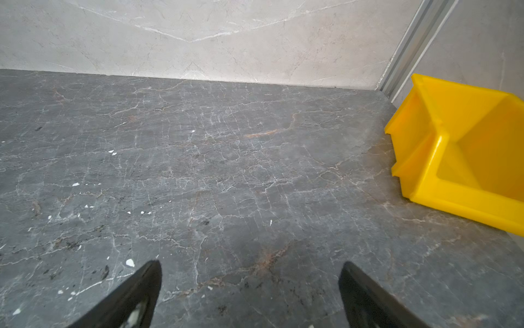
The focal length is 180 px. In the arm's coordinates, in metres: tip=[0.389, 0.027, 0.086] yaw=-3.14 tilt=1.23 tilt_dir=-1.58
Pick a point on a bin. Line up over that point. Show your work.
Bin: at (455, 126)
Going straight down, the gripper lands at: (244, 299)
Gap right in the picture ≈ 0.313 m
Gap up in the picture ≈ 0.199 m
Picture right, in the arm's axes = (cos(yaw), sin(yaw)) = (cos(-3.14), sin(-3.14)) = (-1.000, -0.002)
Picture up, in the arm's axes = (-sin(yaw), cos(yaw)) = (0.002, -1.000)
Move = gap right × picture right + gap up × picture up = 0.313 × (-1.000, -0.002) + 0.199 × (0.002, -1.000) = (-0.313, -0.200) m
Goal = tip + move = (0.389, 0.027) + (-0.313, -0.200) = (0.076, -0.173) m
Distance to move = √((-0.313)² + (-0.200)²) = 0.371 m
Lined up before moving (within 0.02 m)? 0.371 ≥ 0.02, so no
